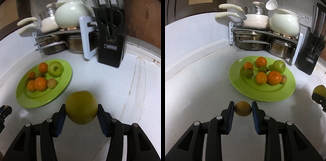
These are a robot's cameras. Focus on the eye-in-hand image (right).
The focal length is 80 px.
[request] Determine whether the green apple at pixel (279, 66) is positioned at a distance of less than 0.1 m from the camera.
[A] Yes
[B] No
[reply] B
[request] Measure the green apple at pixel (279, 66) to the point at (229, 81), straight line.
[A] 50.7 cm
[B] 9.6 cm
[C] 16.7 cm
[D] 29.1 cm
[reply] C
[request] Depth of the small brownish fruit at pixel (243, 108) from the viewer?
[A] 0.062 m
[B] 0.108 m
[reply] B
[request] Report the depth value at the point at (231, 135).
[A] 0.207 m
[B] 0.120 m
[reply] B
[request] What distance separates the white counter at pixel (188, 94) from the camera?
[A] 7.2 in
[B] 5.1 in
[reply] A
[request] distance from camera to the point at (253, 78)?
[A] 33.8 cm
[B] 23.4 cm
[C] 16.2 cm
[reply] B
